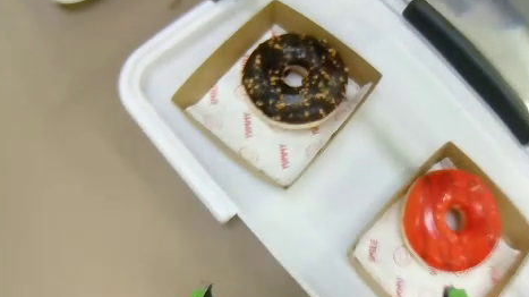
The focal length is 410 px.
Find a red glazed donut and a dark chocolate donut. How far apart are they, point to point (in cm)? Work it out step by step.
Red glazed donut: at (444, 197), depth: about 33.5 cm
Dark chocolate donut: at (310, 102), depth: about 34.1 cm
Gap in the image plane: about 13.9 cm
Depth gap = 34.1 - 33.5 = 0.6 cm
Total distance = sqrt(gap in the image plane^2 + depth gap^2) = sqrt(13.9^2 + 0.6^2) = 13.9 cm
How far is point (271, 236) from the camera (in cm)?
34.7
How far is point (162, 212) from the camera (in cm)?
34.5
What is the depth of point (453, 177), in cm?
34.1
